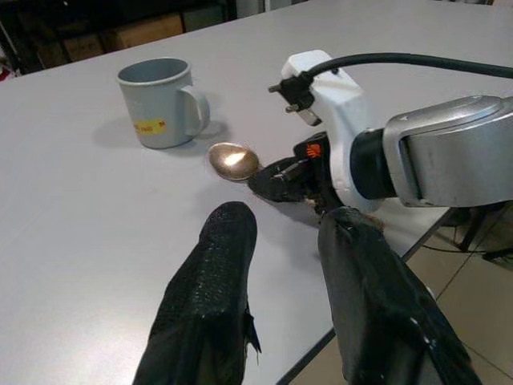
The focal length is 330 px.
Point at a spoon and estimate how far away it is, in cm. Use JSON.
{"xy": [233, 161], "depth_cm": 34.0}
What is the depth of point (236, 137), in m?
0.386
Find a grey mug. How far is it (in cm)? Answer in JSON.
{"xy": [161, 102], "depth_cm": 34.5}
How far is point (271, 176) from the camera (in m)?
0.277
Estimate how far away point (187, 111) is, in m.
0.362
